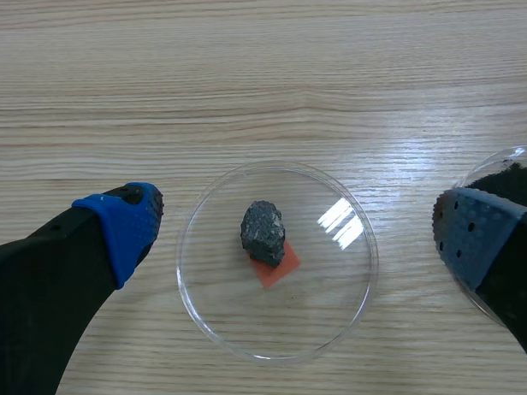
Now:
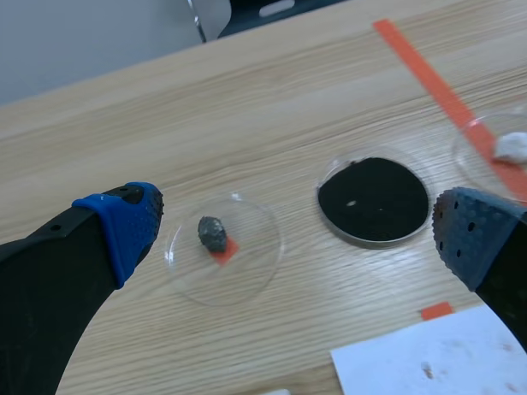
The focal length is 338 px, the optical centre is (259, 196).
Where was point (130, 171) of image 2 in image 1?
[143, 72]
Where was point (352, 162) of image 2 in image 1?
[515, 165]
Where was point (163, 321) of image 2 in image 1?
[158, 356]
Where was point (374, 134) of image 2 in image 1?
out of view
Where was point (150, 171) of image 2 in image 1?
[176, 81]
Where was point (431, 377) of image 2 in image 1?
out of view
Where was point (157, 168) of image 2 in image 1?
[188, 78]
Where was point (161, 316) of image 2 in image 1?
[155, 345]
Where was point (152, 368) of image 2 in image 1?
out of view
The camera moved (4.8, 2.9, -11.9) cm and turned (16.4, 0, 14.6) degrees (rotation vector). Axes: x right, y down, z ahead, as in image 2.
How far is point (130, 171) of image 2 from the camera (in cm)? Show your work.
In image 1: (143, 72)
Lens distortion: small
Corrected for the turn = (143, 72) rotated by (-16.4, 0, -14.6) degrees = (134, 204)
Shift in y = 204 − 171 = 33 px
Pixels from centre = 204 − 196 = 8 px
Depth = (focal length × move down − pixels from centre × move ahead) / shift = (338 × 2.9 − 8 × (-11.9)) / 33 = (980.2 − (-95.2)) / 33 = 1075.4 / 33 = 32.6 cm
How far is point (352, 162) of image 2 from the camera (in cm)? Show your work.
In image 1: (515, 165)
Lens distortion: small
Corrected for the turn = (515, 165) rotated by (-16.4, 0, -14.6) degrees = (508, 198)
Shift in x = 508 − 352 = 156 px
Pixels from centre = 508 − 259 = 249 px
Depth = (focal length × move right − pixels from centre × move ahead) / shift = (338 × 4.8 − 249 × (-11.9)) / 156 = (1622.4 − (-2963.1)) / 156 = 4585.5 / 156 = 29.4 cm
